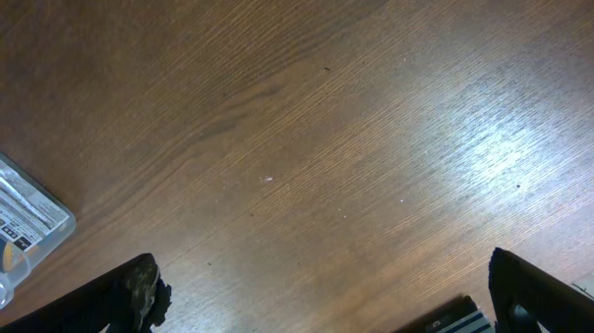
In the photo, the container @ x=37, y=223 is found to the left of the gripper.
Measured along the approach axis, the fingertips are short of the container by six inches.
